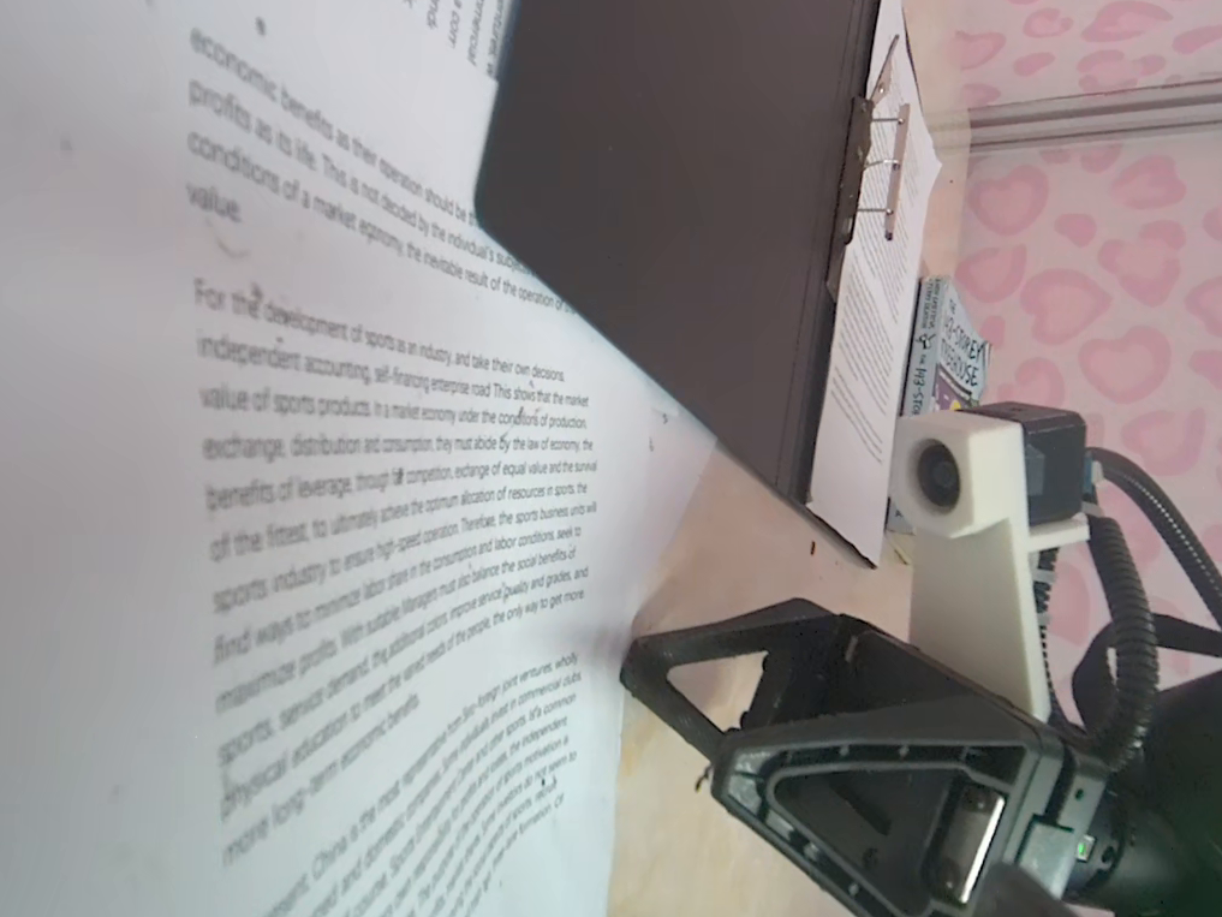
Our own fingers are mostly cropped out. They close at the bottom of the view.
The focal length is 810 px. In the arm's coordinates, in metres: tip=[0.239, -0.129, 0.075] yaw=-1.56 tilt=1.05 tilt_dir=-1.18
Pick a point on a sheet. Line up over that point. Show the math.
Sheet: pixel (143, 602)
Where the gripper would land: (203, 758)
Gap right in the image ≈ -0.008 m
Gap up in the image ≈ 0.026 m
Image right, in the arm's axes = (cos(yaw), sin(yaw)) = (cos(-1.56), sin(-1.56)) = (0.011, -1.000)
Image up, in the arm's axes = (-sin(yaw), cos(yaw)) = (1.000, 0.011)
Move = gap right × image right + gap up × image up = -0.008 × (0.011, -1.000) + 0.026 × (1.000, 0.011) = (0.026, 0.008) m
Goal = tip + move = (0.239, -0.129) + (0.026, 0.008) = (0.265, -0.121) m
Distance to move = √(0.026² + 0.008²) = 0.027 m
Already lined up (within 0.02 m)? 0.027 ≥ 0.02, so no
